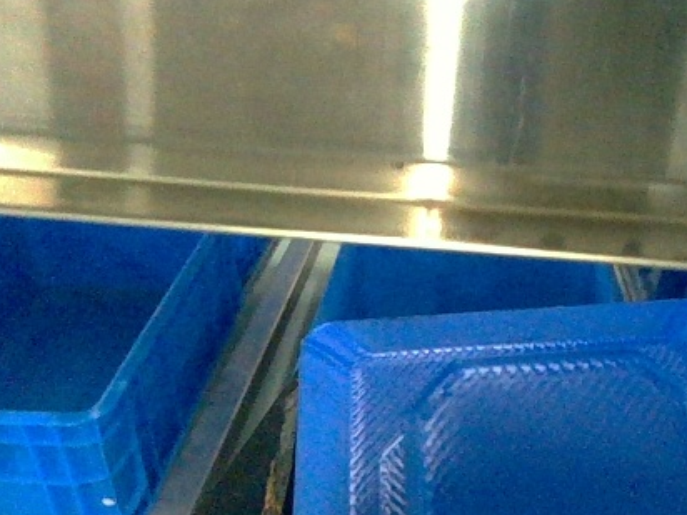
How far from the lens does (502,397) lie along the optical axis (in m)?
0.068

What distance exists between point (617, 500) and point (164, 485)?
2.237 feet

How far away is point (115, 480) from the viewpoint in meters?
0.615

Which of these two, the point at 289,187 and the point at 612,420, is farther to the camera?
the point at 289,187

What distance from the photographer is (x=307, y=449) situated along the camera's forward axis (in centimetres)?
6.8

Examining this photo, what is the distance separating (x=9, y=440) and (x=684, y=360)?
0.615 meters

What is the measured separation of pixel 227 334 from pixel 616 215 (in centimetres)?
70.7

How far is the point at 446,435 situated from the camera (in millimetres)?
66

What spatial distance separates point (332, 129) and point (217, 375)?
2.180 ft

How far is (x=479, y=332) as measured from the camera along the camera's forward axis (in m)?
0.070

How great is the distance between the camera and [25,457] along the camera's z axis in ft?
1.944

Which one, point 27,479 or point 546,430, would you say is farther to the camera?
point 27,479

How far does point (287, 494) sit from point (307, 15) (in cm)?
15.2

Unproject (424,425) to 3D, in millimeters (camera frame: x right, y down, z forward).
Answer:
(8, 17, 67)

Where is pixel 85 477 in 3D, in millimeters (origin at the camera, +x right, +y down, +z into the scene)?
(-213, 184, 604)

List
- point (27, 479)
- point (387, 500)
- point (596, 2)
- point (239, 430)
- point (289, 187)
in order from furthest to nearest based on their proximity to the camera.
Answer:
point (239, 430), point (27, 479), point (289, 187), point (596, 2), point (387, 500)

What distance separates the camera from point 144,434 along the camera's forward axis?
652mm

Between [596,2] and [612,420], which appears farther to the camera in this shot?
[596,2]

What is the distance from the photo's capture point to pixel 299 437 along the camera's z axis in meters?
0.070

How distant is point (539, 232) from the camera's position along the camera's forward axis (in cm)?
22.0

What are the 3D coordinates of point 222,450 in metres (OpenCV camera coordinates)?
(-0.126, 0.206, 0.749)

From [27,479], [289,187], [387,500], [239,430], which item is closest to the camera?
[387,500]

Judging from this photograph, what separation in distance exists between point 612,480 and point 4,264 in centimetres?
96.9
